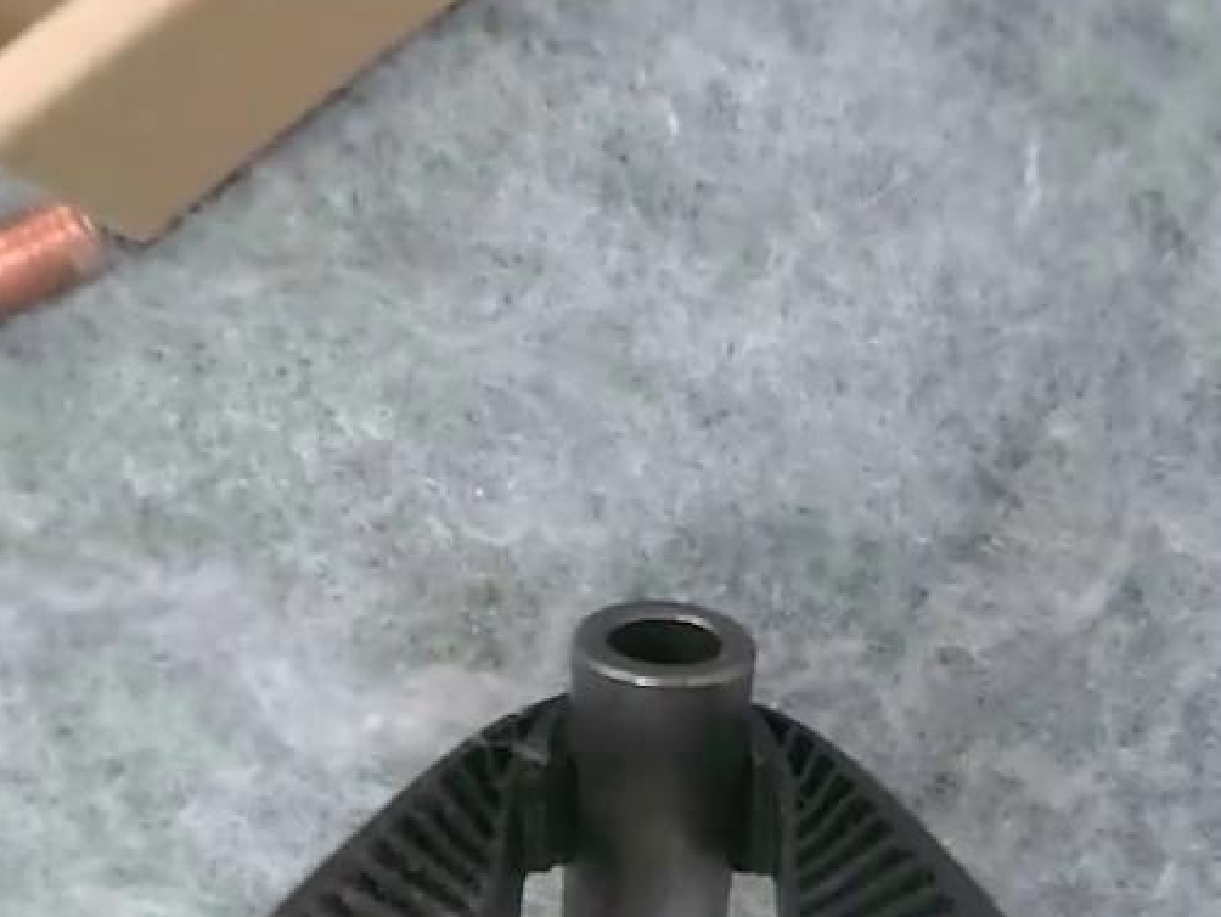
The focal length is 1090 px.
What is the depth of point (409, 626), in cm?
13.9
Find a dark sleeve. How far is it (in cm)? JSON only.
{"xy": [657, 813], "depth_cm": 11.4}
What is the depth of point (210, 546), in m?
0.137
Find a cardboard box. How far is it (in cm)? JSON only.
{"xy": [195, 74], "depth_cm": 10.8}
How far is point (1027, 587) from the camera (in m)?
0.148
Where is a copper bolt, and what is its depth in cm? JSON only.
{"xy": [10, 271], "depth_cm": 13.0}
